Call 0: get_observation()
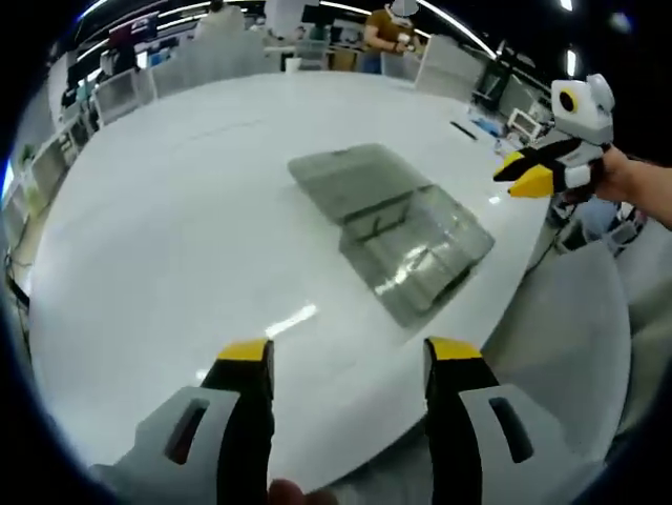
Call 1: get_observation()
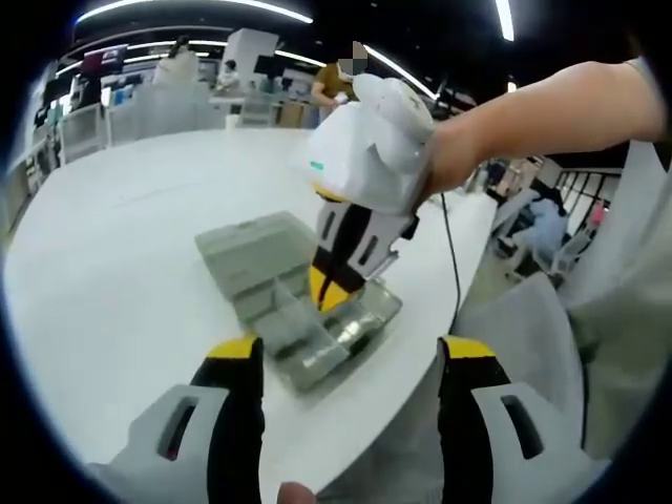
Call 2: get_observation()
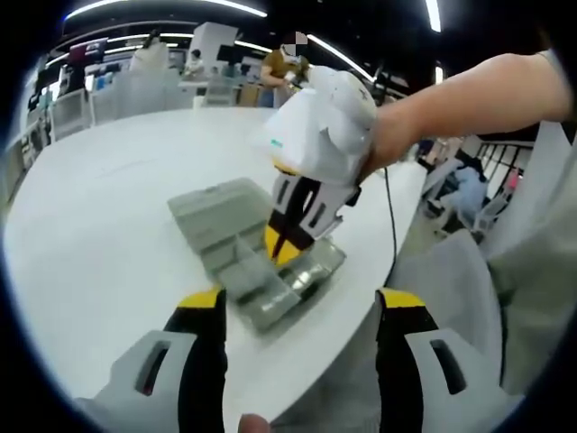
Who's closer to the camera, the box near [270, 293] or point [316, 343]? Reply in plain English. Going with point [316, 343].
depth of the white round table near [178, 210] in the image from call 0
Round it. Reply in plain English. The camera is 24 centimeters from the white round table near [178, 210] in the image from call 0.
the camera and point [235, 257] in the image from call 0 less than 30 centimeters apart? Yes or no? Yes.
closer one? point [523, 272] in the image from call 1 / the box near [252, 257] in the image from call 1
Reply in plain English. The box near [252, 257] in the image from call 1 is nearer.
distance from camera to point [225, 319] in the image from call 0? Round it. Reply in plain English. About 18 centimeters.
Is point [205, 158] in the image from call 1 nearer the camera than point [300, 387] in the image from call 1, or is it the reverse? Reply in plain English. Point [300, 387] in the image from call 1 is the nearer one.
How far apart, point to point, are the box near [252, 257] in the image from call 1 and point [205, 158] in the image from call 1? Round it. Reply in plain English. Just about 48 centimeters.
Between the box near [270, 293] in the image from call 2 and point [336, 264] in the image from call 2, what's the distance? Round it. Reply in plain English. ~10 centimeters
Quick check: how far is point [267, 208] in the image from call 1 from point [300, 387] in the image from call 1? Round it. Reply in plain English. I get 34 centimeters.
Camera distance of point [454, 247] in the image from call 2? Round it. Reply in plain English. Looks like 23 centimeters.
